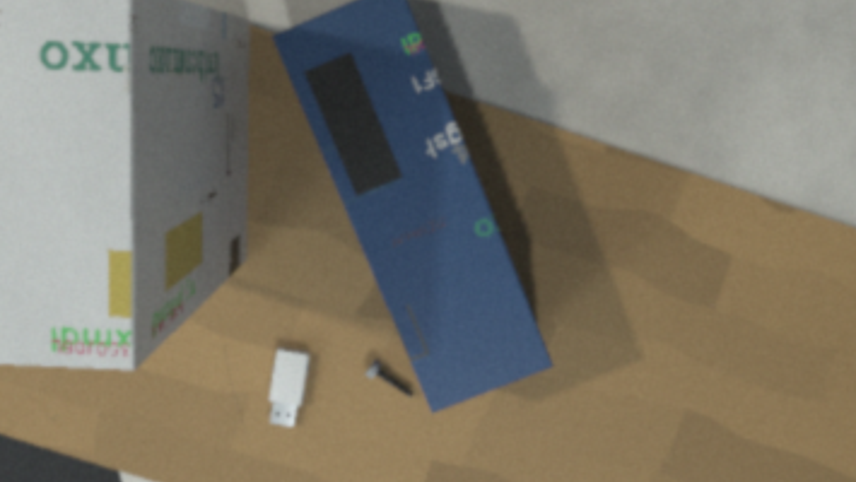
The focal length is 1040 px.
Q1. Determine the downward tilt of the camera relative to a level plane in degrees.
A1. 81

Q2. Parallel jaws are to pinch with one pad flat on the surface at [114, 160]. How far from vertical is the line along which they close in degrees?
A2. 0

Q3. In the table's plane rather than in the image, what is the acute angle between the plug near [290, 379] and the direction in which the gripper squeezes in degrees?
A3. 78

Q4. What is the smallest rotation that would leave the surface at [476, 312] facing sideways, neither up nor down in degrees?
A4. 90

